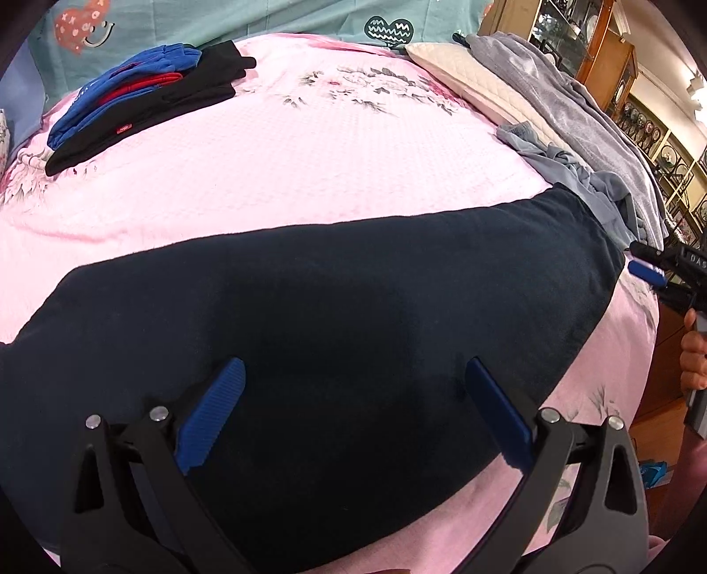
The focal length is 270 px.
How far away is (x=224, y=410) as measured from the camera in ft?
0.256

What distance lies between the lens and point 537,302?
0.148m

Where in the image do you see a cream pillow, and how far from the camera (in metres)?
(464, 84), 0.443 metres

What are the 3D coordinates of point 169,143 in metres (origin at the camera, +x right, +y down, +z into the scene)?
(-0.193, -0.145, 0.209)

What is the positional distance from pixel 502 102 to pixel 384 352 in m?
0.570

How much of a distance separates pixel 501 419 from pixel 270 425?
0.085 m

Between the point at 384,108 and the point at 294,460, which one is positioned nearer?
the point at 294,460

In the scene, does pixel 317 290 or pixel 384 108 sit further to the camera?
pixel 384 108

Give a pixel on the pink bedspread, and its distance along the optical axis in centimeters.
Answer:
[287,155], 22.0 centimeters

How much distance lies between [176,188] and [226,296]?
0.133 meters

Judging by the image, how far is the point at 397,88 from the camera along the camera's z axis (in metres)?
0.381

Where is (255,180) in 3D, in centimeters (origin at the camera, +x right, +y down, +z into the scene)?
(-7.7, -8.0, 19.5)

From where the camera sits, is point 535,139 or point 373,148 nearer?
point 373,148

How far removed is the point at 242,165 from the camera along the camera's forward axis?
20.3 cm

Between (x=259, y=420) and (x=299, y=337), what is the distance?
0.039 m

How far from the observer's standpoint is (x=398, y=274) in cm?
14.0

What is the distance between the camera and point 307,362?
0.109 metres

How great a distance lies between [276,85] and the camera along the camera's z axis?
0.305 meters

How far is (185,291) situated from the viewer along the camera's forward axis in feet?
0.379
